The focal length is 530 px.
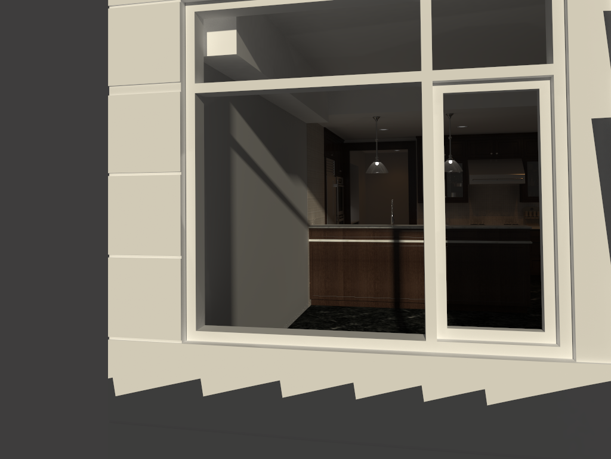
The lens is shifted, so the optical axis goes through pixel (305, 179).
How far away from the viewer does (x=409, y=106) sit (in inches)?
271

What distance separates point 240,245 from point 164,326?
1.27 m

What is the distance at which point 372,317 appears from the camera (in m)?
6.51

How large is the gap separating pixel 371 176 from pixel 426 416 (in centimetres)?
1099

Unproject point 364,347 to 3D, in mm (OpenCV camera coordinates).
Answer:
(355, 1012, 3179)

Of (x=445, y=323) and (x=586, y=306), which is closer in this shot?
(x=586, y=306)

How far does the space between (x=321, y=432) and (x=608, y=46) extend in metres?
2.75

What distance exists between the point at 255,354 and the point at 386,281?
13.1 ft

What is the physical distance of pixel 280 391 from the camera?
3191 mm

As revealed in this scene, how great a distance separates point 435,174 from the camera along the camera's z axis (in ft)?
10.5

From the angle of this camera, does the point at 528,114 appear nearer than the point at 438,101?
No

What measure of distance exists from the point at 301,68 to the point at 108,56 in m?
2.43

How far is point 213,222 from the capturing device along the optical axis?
3970 millimetres

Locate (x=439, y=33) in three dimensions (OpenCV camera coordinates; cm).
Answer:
(124, -135, 488)

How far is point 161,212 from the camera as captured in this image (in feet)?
11.1

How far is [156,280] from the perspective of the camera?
11.1ft

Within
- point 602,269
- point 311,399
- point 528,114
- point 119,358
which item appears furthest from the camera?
point 528,114

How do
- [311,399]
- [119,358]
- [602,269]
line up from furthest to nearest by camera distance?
[119,358], [311,399], [602,269]

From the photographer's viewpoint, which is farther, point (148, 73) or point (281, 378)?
point (148, 73)

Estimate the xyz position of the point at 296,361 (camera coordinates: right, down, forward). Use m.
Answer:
(-0.06, 1.10, 3.17)

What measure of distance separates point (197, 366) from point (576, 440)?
2210mm

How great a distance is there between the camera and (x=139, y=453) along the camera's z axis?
3.38 metres

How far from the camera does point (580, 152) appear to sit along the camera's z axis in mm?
2922
